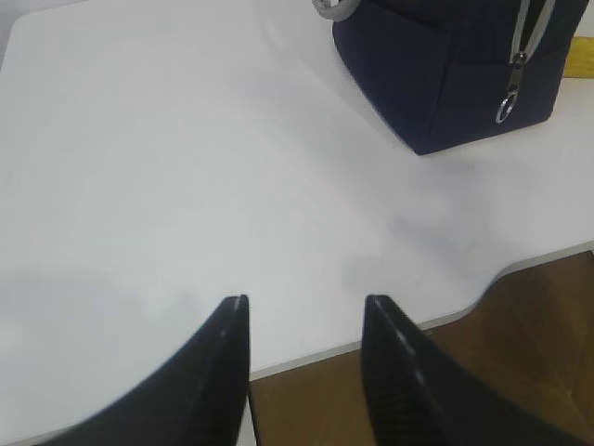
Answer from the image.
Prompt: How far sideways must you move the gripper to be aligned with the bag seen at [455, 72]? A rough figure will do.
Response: Just about 0.12 m to the right.

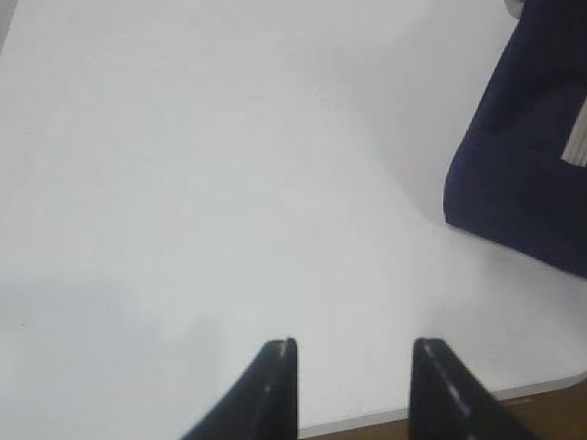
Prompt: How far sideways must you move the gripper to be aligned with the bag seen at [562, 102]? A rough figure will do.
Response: Just about 0.11 m to the right.

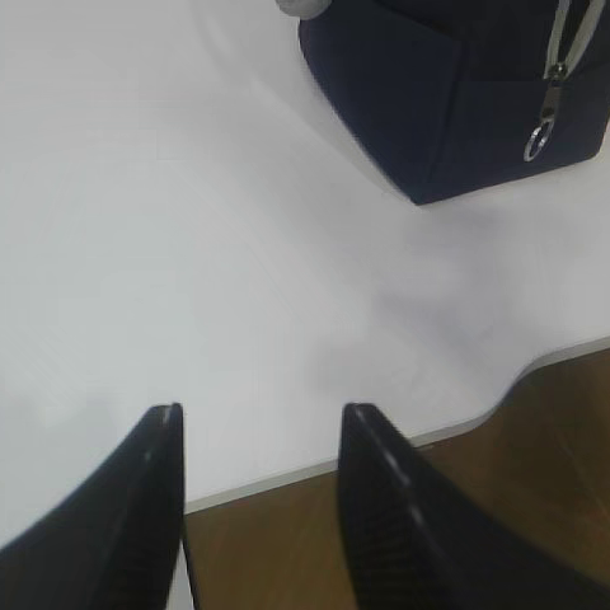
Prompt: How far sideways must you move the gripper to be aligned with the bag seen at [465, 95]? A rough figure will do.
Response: Just about 0.12 m to the right.

